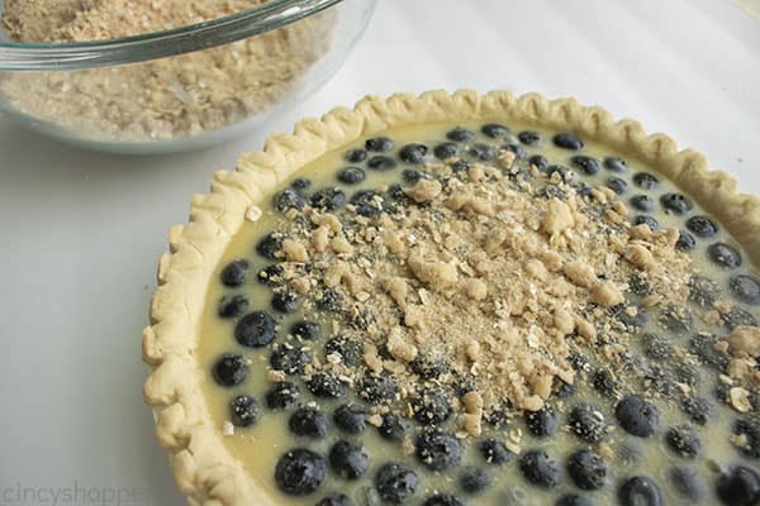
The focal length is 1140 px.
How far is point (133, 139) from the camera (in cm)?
43.2
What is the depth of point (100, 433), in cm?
38.7
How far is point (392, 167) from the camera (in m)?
0.418
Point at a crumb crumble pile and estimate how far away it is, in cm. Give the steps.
Location: (480, 282)
Edge pixels: (290, 282), (685, 278)
Apparent span = sqrt((685 - 290)^2 + (282 - 278)^2) = 395 px
Actual span ≈ 13.1 cm
Depth = focal length * actual span / apparent span = 1140 * 13.1 / 395 = 37.8 cm
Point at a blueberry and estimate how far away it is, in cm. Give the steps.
Location: (300, 472)
Edge pixels: (275, 480), (326, 464)
Apparent span = sqrt((326 - 275)^2 + (480 - 464)^2) = 53 px
Actual span ≈ 1.6 cm
Depth = focal length * actual span / apparent span = 1140 * 1.6 / 53 = 34.4 cm
